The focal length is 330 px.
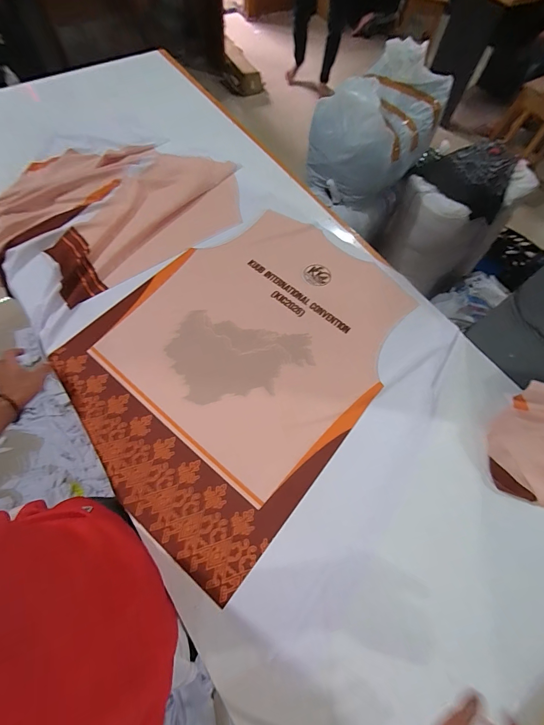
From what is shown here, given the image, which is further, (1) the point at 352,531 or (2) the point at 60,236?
(2) the point at 60,236

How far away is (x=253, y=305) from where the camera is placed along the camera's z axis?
0.77m

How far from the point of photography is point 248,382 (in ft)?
2.25

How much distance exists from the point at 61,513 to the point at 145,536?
0.16m

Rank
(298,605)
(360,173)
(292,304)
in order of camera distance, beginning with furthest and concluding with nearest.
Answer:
(360,173)
(292,304)
(298,605)

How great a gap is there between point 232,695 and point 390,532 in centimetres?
33.5

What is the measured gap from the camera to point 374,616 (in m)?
0.52

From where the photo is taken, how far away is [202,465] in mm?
612

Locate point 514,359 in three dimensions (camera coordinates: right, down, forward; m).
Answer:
(0.499, -0.007, 0.675)

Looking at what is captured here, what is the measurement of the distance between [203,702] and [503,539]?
3.541 feet

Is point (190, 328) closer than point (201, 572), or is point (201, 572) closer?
point (201, 572)

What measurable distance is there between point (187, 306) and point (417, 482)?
0.60 meters

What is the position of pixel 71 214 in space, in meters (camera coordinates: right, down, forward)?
(-0.523, -0.386, 0.857)

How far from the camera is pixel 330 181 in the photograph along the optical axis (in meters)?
1.08

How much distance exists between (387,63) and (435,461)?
3.979ft

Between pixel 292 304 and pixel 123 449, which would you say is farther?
pixel 292 304

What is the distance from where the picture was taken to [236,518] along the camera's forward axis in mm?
576

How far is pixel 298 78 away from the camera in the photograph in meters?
2.23

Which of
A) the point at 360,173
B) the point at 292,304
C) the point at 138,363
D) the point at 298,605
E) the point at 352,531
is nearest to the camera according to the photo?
the point at 298,605

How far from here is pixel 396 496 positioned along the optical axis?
60.7 centimetres

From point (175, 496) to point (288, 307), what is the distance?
0.46 metres

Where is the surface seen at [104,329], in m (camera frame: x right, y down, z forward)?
(-0.373, -0.074, 0.729)

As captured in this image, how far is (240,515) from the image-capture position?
1.897 ft
